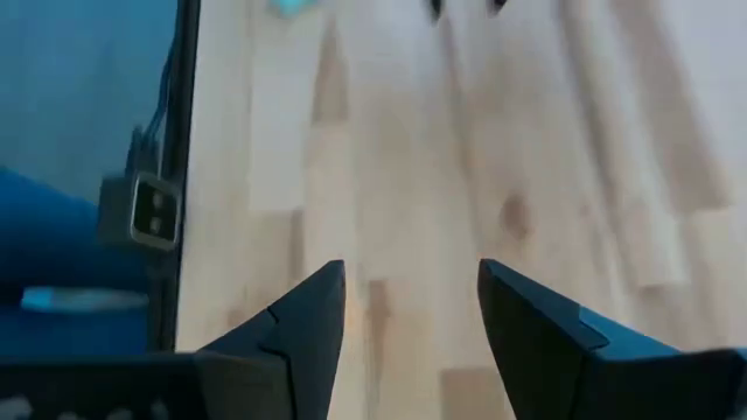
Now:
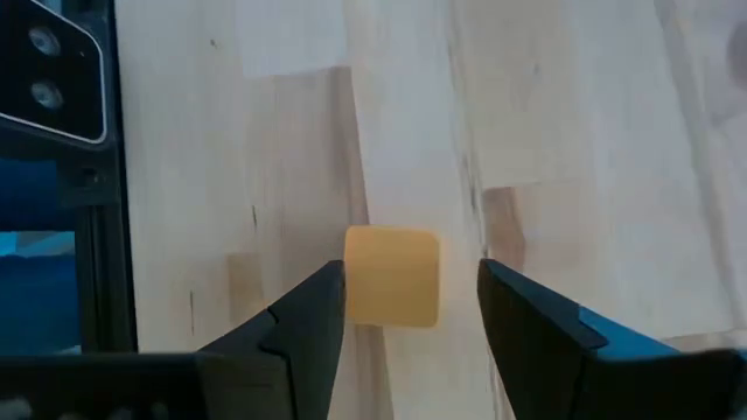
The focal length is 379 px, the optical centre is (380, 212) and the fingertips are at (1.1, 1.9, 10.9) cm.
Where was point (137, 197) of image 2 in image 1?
[186, 276]
